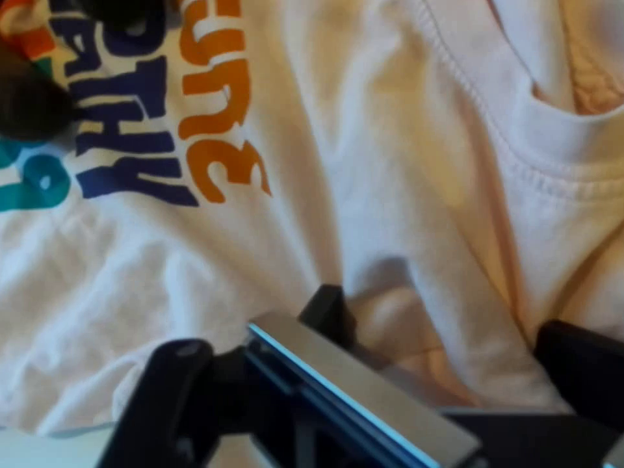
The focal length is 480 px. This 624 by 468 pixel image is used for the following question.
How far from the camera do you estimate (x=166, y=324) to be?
169 mm

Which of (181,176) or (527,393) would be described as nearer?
(527,393)

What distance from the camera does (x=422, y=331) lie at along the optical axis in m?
0.130

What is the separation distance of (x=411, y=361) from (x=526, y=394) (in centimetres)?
3.1

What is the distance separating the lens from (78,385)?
0.184 meters

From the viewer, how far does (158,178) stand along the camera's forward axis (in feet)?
0.576

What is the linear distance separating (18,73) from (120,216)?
69 millimetres

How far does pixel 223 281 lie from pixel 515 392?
0.092 m

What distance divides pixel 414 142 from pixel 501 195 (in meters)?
0.027

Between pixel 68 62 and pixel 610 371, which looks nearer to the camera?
pixel 610 371

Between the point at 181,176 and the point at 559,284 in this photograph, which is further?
the point at 181,176

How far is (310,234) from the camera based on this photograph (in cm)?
14.7

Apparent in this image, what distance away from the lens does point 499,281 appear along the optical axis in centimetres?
12.4

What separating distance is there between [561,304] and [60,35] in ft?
0.684

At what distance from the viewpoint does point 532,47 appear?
0.115 m

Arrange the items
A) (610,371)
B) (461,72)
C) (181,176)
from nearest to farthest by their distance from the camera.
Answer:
(610,371)
(461,72)
(181,176)

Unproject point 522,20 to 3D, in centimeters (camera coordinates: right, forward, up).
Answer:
(5.3, 11.7, 5.4)

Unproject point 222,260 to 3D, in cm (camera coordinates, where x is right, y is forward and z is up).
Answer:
(-2.9, 15.9, -0.9)

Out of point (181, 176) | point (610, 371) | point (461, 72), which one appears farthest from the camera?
point (181, 176)

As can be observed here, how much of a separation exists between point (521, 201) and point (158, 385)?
9.4cm

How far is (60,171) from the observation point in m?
0.195

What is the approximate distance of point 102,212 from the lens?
184 millimetres

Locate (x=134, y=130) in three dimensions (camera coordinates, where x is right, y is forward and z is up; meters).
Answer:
(-0.065, 0.181, 0.038)
